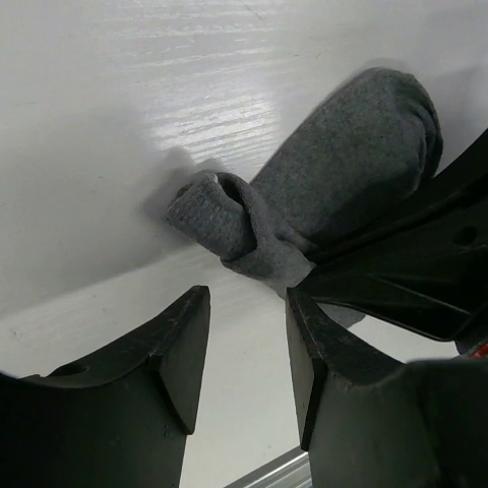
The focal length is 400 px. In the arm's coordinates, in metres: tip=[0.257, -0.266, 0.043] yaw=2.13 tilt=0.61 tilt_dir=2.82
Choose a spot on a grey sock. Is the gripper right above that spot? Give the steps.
Grey sock: pixel (362, 153)
Where the gripper would land: (217, 259)
Gap right in the picture ≈ 0.076 m
Gap up in the picture ≈ 0.034 m
Picture right, in the arm's axes = (cos(yaw), sin(yaw)) = (cos(2.13), sin(2.13)) = (-0.531, 0.848)
Picture up, in the arm's axes = (-sin(yaw), cos(yaw)) = (-0.848, -0.531)
Move = gap right × picture right + gap up × picture up = 0.076 × (-0.531, 0.848) + 0.034 × (-0.848, -0.531) = (-0.069, 0.046) m
New position = tip + move = (0.257, -0.266) + (-0.069, 0.046) = (0.188, -0.220) m
Length of the move = √((-0.069)² + 0.046²) = 0.083 m
Lined up (within 0.02 m)? 0.083 ≥ 0.02, so no
